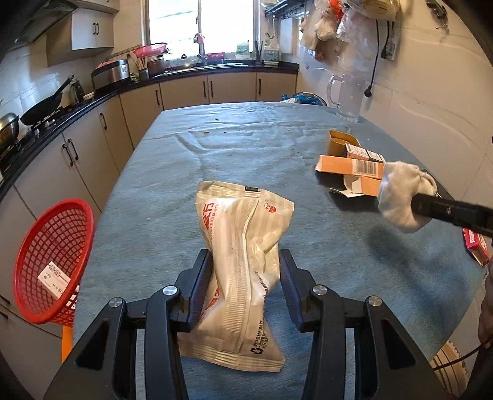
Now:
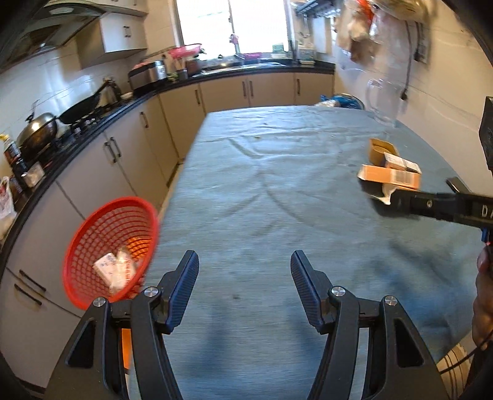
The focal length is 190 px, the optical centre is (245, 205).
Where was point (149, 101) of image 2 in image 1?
[109, 101]
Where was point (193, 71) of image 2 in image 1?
[156, 71]
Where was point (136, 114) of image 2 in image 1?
[95, 115]
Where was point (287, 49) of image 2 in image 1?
[251, 50]
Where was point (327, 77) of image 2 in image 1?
[290, 76]
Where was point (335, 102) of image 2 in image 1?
[295, 100]
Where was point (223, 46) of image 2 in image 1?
[187, 46]
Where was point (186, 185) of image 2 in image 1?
[123, 185]
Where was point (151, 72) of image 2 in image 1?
[114, 72]
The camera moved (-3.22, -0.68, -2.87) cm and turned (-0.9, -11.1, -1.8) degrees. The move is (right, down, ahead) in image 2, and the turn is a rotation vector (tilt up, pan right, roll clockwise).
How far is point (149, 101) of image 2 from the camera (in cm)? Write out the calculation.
In image 1: (109, 101)
Lens distortion: too large to triangulate
Depth by eye ≈ 112.0 cm
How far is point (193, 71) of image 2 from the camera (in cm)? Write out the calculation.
In image 1: (156, 71)
Lens distortion: too large to triangulate
Depth by eye ≈ 136.0 cm
